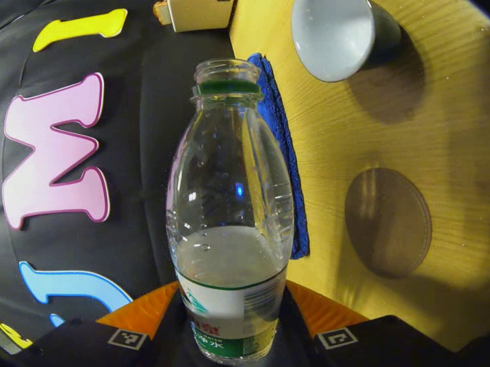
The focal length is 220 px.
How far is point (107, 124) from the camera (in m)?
0.371
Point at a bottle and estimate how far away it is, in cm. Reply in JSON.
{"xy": [228, 196], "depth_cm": 8.1}
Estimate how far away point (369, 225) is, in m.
0.132
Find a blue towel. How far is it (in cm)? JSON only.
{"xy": [270, 107], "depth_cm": 26.6}
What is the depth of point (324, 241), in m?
0.203
